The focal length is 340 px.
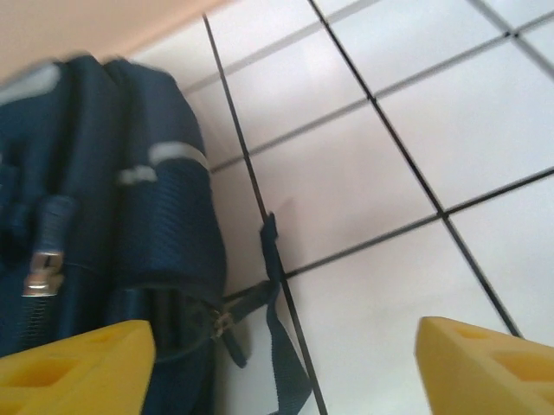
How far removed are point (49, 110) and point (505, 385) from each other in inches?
9.82

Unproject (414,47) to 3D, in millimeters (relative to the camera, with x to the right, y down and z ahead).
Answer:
(101, -121, 250)

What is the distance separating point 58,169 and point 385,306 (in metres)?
0.185

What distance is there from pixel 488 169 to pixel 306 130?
11.9 cm

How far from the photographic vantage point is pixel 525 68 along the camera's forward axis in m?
0.215

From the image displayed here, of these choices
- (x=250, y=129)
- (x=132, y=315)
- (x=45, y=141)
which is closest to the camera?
(x=132, y=315)

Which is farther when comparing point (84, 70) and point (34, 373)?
point (84, 70)

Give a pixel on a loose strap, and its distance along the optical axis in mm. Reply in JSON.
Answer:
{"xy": [284, 346], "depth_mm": 180}

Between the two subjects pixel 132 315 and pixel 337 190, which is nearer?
pixel 132 315

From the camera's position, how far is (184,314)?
14.4 cm

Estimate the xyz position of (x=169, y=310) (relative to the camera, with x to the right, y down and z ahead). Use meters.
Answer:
(-0.045, 0.042, 0.142)

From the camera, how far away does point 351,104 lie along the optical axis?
24.7 centimetres

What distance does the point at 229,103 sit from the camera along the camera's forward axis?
28.9 centimetres

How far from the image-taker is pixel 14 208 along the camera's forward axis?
15.0 centimetres

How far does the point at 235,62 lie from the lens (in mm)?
308

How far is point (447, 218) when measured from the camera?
0.631 ft

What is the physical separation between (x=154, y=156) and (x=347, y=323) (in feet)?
0.457

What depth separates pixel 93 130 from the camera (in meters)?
0.193
